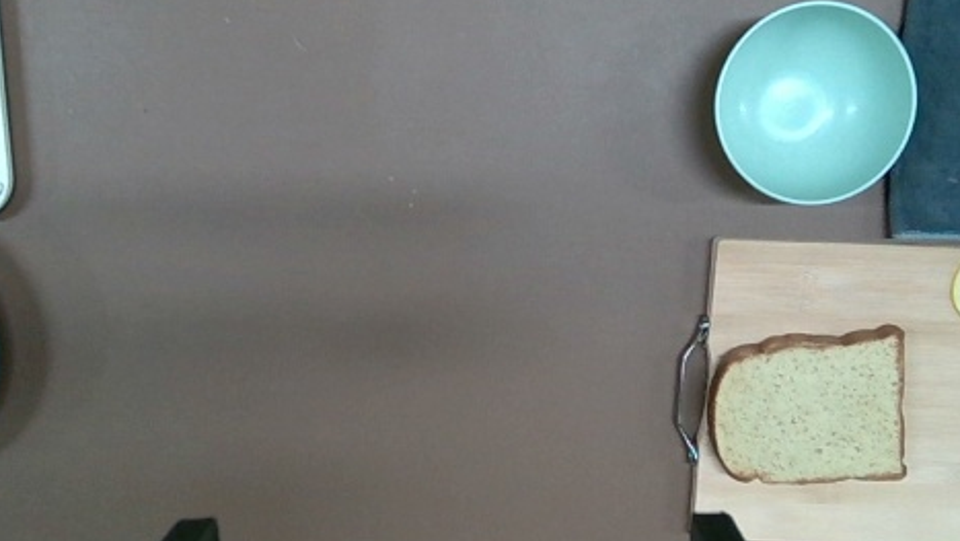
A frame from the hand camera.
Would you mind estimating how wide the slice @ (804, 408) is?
The real-world width of the slice @ (804, 408) is close to 0.143 m.
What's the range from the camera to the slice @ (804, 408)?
The camera sees the slice @ (804, 408) at a depth of 0.580 m.
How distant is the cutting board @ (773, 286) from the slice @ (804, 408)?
The actual distance between the slice @ (804, 408) and the cutting board @ (773, 286) is close to 0.091 m.
